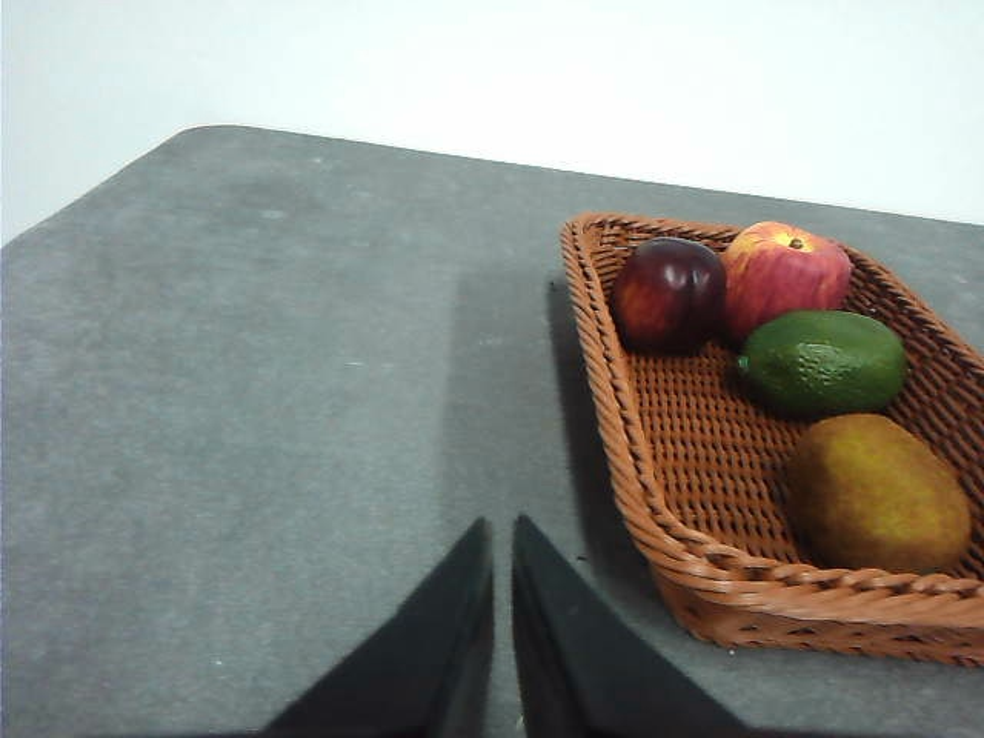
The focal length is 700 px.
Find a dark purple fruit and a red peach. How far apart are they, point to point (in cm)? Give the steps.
Dark purple fruit: pixel (669, 294), depth ≈ 36.7 cm
Red peach: pixel (784, 275), depth ≈ 37.1 cm
Offset across the image ≈ 6.2 cm
Depth offset = 37.1 − 36.7 = 0.4 cm
Straight-line distance = √(offset across the image² + depth offset²) = √(6.2² + 0.4²) = 6.2 cm
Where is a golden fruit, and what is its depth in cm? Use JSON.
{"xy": [877, 492], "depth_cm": 25.4}
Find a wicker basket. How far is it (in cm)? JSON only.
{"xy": [615, 446], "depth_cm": 24.2}
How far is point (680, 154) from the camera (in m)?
0.708
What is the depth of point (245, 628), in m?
0.229
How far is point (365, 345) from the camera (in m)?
0.384
